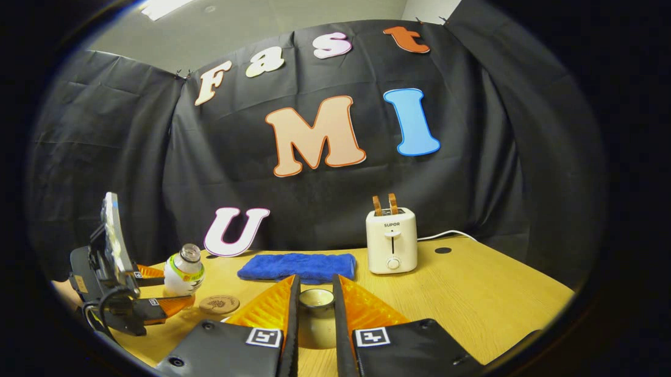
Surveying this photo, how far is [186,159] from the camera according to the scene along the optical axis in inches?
35.59

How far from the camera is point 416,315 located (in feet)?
0.835

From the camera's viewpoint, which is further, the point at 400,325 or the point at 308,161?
the point at 308,161

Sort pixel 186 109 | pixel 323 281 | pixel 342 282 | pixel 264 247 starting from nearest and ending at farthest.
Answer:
pixel 342 282 → pixel 323 281 → pixel 264 247 → pixel 186 109

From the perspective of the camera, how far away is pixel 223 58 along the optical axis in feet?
3.133

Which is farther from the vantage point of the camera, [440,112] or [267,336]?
[440,112]

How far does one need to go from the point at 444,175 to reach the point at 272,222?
74.8cm

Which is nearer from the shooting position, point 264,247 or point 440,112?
point 440,112

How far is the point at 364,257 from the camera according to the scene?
0.617m

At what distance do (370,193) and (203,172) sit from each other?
87.2cm

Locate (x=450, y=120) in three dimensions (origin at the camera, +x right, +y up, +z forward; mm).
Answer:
(470, 311, 649)

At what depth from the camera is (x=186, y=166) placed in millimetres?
901

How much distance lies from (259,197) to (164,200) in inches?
29.35

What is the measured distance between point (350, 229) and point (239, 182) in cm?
57.4

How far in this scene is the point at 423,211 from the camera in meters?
0.681

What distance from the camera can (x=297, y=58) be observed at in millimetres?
808

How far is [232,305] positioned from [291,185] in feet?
1.898

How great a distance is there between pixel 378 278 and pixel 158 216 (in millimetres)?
1254

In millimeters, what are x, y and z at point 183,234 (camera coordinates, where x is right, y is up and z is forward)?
(-896, -307, 872)

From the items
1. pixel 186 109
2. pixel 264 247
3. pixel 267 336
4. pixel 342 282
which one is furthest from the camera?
pixel 186 109

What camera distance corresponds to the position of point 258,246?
2.763ft

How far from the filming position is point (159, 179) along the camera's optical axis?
2.839ft

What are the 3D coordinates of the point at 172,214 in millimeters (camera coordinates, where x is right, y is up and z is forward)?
(-1002, -181, 889)
